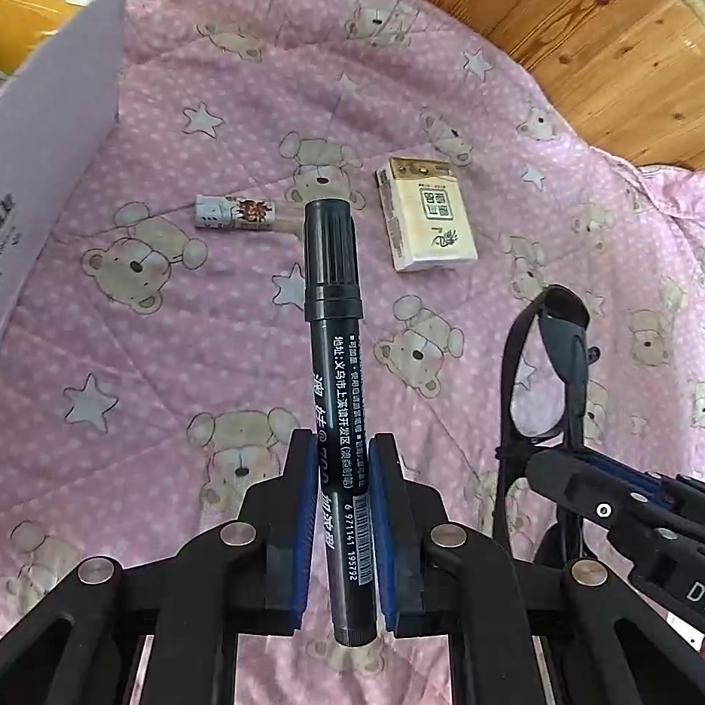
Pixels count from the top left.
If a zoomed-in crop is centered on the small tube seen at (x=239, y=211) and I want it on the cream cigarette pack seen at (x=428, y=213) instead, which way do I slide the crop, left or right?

Right

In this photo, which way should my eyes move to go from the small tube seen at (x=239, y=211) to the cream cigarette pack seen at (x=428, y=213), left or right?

Right

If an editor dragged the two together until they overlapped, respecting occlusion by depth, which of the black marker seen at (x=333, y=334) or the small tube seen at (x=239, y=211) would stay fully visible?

The black marker

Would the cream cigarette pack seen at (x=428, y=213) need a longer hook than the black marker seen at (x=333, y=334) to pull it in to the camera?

Yes

